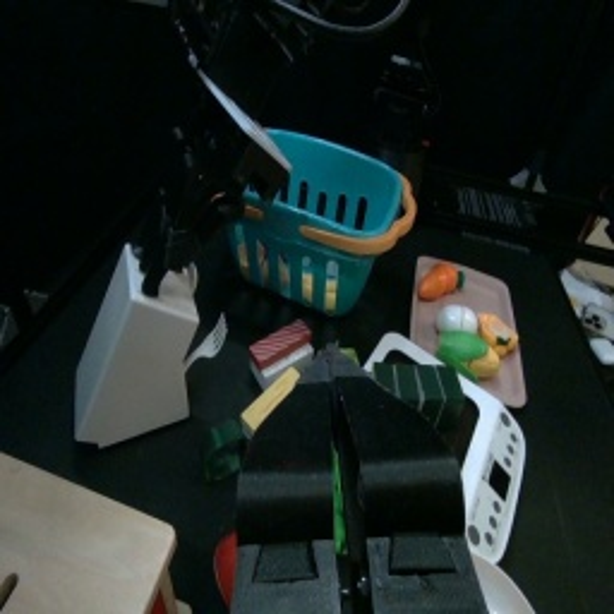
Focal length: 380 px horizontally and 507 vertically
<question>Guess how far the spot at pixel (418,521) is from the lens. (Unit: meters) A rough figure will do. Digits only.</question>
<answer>0.06</answer>
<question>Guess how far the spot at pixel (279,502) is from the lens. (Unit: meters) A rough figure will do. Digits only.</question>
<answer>0.07</answer>
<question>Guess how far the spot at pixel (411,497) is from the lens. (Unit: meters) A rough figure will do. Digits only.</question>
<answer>0.06</answer>
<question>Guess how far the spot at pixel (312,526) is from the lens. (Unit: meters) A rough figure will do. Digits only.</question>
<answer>0.06</answer>
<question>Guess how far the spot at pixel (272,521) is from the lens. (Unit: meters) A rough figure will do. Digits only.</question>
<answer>0.07</answer>
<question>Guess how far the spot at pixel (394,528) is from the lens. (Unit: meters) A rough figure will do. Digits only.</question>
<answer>0.06</answer>
